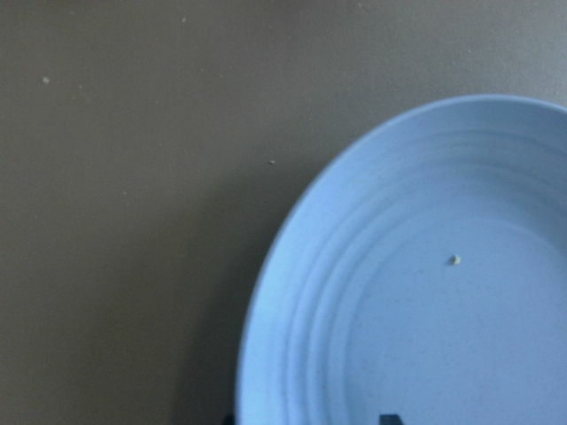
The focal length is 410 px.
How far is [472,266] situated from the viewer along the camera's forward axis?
0.604ft

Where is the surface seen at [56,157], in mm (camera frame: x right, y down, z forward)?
(-84, -21, 152)

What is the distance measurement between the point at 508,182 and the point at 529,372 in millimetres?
86

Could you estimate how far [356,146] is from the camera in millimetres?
169

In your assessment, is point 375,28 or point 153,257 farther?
point 375,28

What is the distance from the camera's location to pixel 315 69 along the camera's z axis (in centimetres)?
18.0

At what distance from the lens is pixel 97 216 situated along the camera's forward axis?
0.152 m

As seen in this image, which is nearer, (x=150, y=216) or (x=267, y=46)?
(x=150, y=216)

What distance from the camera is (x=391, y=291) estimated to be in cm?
17.4

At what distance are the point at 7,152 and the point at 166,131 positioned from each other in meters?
0.057

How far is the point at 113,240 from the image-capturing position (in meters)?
0.152

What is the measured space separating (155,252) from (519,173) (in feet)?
0.540

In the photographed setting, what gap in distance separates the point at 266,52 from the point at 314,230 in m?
0.079

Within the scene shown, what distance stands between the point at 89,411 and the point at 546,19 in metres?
0.276

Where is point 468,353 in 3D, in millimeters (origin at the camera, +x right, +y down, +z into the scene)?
(80, 60, 178)

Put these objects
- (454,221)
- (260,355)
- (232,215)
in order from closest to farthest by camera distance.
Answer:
(260,355) < (232,215) < (454,221)

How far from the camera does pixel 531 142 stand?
0.182 m

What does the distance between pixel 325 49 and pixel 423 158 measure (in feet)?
0.211

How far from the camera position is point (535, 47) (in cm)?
21.0

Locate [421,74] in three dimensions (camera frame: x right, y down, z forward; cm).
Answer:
(6.4, -6.5, 19.2)

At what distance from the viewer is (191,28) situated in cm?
17.0

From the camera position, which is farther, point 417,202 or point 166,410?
point 417,202

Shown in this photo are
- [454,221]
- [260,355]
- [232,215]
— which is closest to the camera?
[260,355]
